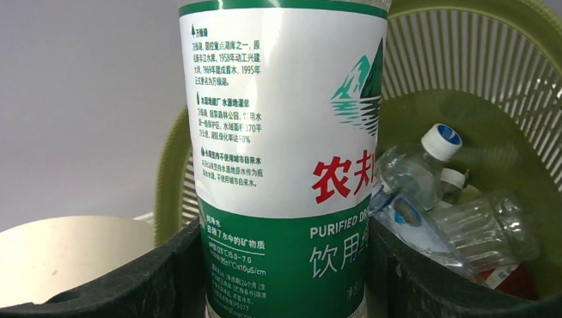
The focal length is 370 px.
How far would I have to move to get from the spot at pixel (387, 143) to the spot at pixel (216, 272) in a straight line? [inches] Roughly is fine.
=> 11 inches.
How far apart, point to point, are the spot at pixel (162, 17) and the spot at pixel (39, 224)? [inches] Roughly is fine.
=> 10 inches.
Find the depth of the spot at pixel (162, 17). [inches] Roughly is fine.
=> 11 inches.
Judging from the image, how far is the spot at pixel (557, 248) from the spot at pixel (180, 131)? [inches] Roughly is fine.
=> 11 inches.
Distance of the spot at pixel (265, 261) from the lens? [inches] Roughly is fine.
=> 4 inches.
Find the depth of the spot at pixel (557, 248). [inches] Roughly is fine.
=> 10 inches.
Check the photo: how much farther is the spot at pixel (387, 143) than the spot at pixel (180, 131)? [inches] Roughly is fine.
=> 4 inches.
What depth does the camera see the spot at pixel (39, 224) at? [inches] Roughly is fine.
=> 15 inches.
